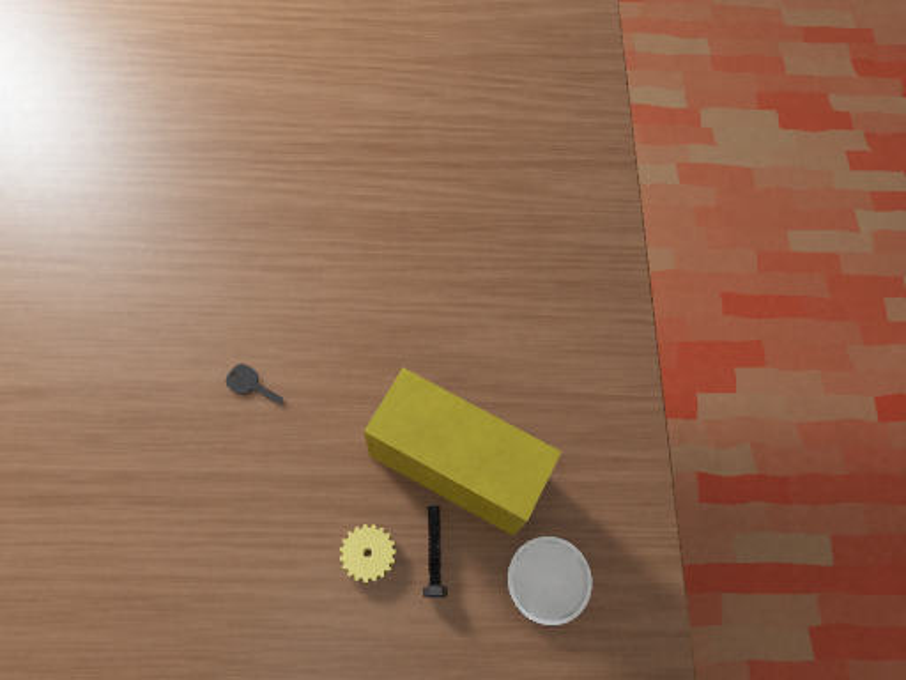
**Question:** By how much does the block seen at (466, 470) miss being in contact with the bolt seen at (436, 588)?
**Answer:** ~0.009 metres

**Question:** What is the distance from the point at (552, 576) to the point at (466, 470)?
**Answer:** ~0.115 metres

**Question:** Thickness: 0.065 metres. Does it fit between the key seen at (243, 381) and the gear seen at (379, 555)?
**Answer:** yes

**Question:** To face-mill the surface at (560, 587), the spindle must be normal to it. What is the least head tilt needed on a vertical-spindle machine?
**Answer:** ~0 degrees

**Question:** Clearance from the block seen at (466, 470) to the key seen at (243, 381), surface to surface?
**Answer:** ~0.080 metres

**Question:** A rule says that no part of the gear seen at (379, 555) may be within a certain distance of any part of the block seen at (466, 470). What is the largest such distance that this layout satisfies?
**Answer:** ~0.043 metres

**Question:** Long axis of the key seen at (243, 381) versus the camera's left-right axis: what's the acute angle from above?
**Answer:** ~29 degrees

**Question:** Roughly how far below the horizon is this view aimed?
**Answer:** ~67 degrees

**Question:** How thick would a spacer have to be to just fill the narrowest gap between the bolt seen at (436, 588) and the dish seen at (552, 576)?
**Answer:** ~0.043 metres

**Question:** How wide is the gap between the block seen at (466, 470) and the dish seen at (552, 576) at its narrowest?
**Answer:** ~0.010 metres

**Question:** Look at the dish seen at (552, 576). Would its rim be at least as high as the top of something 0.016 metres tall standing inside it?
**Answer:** no

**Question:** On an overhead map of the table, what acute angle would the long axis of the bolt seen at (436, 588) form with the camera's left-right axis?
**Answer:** ~89 degrees

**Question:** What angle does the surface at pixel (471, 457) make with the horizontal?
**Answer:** ~0 degrees

